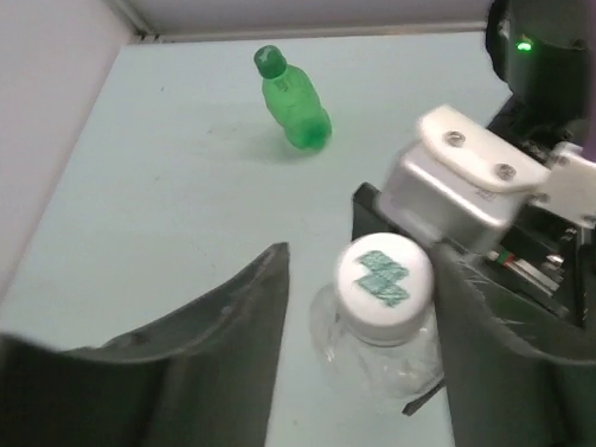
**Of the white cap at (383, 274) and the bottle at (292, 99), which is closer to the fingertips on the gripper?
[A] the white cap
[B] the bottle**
A

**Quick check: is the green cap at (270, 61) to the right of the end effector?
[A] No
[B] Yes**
A

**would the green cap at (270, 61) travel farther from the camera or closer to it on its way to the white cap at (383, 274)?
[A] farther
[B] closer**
B

